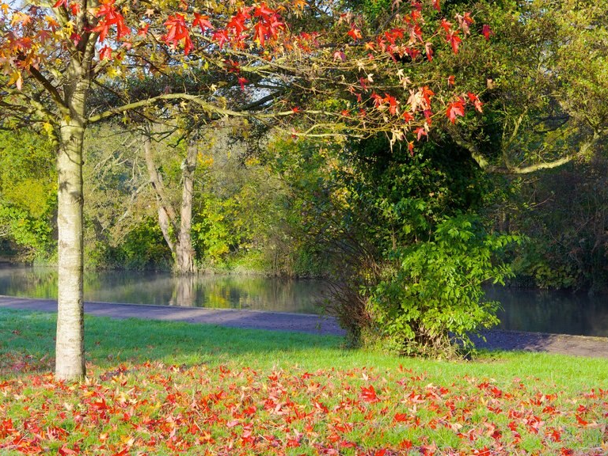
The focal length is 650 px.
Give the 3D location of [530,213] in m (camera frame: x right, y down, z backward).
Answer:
(8.58, -0.56, -24.43)

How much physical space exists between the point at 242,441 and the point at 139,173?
99.2 ft

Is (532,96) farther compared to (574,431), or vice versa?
(532,96)

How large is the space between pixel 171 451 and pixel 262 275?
1078 inches

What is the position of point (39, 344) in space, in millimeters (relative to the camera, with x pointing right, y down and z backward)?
(-3760, 1667, -9569)

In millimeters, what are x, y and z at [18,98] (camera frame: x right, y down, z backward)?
(-3009, -1368, -7097)

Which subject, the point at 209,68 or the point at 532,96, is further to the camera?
the point at 532,96

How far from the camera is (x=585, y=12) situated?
10470 mm

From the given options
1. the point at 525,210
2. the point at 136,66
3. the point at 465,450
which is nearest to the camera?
the point at 465,450

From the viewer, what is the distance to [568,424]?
511 centimetres

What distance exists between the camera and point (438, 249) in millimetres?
9065

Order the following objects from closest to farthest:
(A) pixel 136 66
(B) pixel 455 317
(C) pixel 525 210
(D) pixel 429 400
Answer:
(D) pixel 429 400 < (A) pixel 136 66 < (B) pixel 455 317 < (C) pixel 525 210

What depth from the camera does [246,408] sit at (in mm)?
5256

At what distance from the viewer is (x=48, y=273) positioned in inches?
1469

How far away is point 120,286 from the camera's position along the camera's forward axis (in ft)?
94.8

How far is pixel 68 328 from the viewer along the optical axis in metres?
6.25

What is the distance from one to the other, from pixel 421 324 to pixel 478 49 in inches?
157

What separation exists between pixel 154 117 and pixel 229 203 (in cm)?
2546

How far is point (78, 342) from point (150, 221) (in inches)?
1202

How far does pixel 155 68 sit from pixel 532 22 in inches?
249

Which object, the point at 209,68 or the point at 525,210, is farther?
the point at 525,210

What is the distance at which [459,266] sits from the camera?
30.1ft

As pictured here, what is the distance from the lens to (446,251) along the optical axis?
29.7ft
